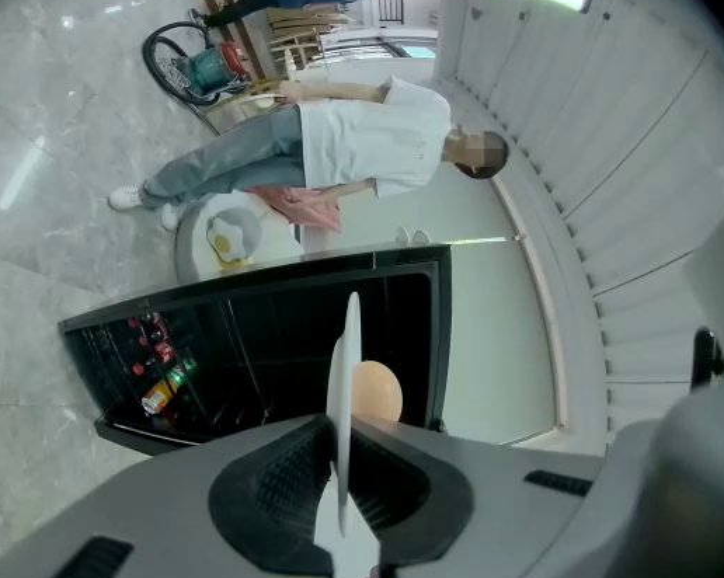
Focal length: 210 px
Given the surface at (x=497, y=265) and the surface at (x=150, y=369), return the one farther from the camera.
The surface at (x=497, y=265).
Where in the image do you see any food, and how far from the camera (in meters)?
(x=376, y=390), 0.118 m
